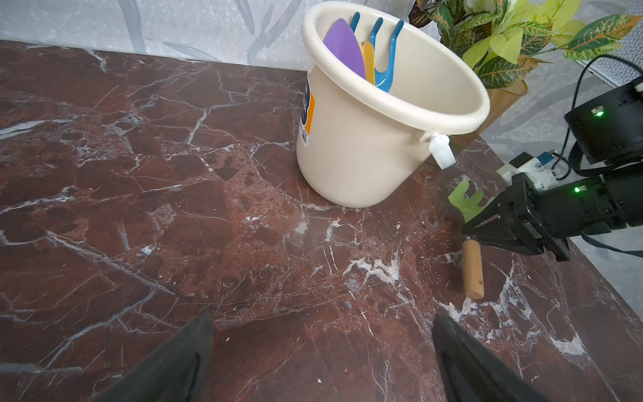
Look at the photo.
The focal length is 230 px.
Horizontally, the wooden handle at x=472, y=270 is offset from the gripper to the right.
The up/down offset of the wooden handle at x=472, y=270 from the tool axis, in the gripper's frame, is 0.134 m down.
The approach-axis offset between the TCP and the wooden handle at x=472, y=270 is 0.174 m.
